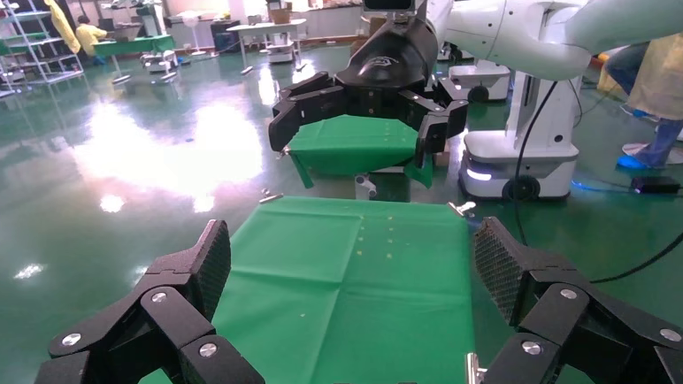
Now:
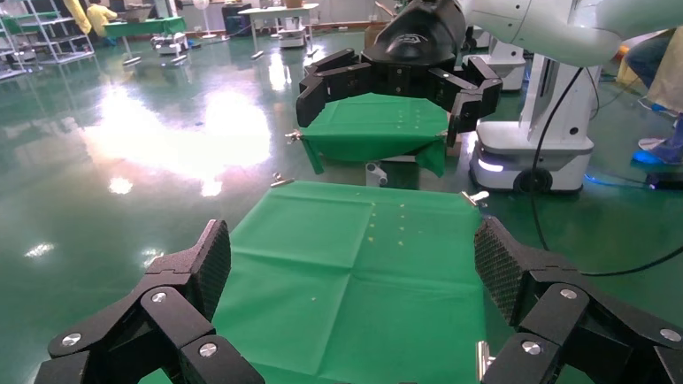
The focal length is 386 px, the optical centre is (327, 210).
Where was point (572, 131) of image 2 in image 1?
[557, 138]
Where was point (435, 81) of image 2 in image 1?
[406, 103]
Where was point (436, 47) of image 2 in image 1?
[407, 69]
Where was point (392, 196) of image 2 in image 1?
[380, 209]
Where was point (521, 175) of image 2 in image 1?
[509, 183]
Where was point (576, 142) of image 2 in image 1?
[561, 150]
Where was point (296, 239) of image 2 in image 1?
[286, 255]
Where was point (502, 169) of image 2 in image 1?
[490, 177]
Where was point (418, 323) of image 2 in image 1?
[407, 336]
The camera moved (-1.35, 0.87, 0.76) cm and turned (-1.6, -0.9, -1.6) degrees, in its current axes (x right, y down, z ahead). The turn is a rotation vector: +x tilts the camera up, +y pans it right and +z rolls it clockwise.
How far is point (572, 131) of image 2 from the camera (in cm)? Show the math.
Same point in image 1: (557, 138)
Lens distortion: small
With the camera's turn undone = (557, 138) rotated by (1.6, 0.9, 1.6) degrees = (569, 133)
Parallax in x = 569 - 572 = -3 px, too small to triangulate
Depth by eye ≈ 168.4 cm
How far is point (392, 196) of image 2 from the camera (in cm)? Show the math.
Same point in image 1: (380, 209)
Lens distortion: small
With the camera's turn undone = (380, 209) rotated by (1.6, 0.9, 1.6) degrees = (386, 200)
Parallax in x = 386 - 392 = -6 px, too small to triangulate
Depth by eye ≈ 103.7 cm
